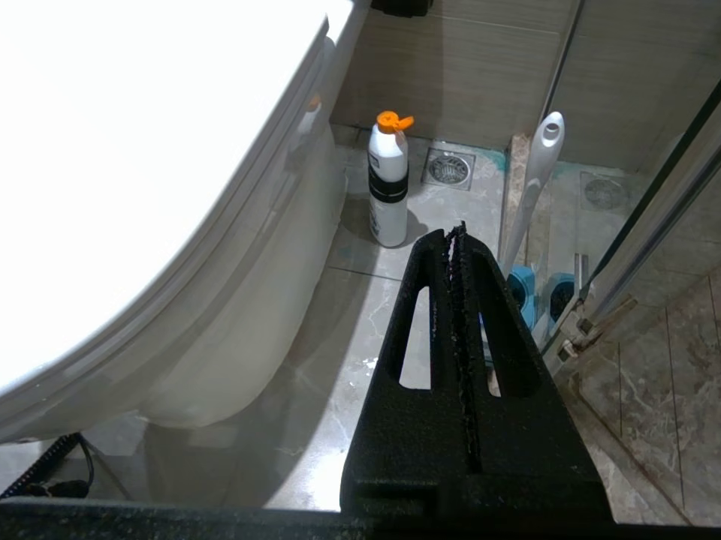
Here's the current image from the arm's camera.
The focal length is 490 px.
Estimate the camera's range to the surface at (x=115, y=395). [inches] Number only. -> 15.5
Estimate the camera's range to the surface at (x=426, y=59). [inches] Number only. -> 33.9
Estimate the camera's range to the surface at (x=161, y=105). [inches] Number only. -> 16.6
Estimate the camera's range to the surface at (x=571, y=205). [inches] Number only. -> 19.7
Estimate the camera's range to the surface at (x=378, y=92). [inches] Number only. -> 37.2
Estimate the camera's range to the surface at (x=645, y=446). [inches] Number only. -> 24.9
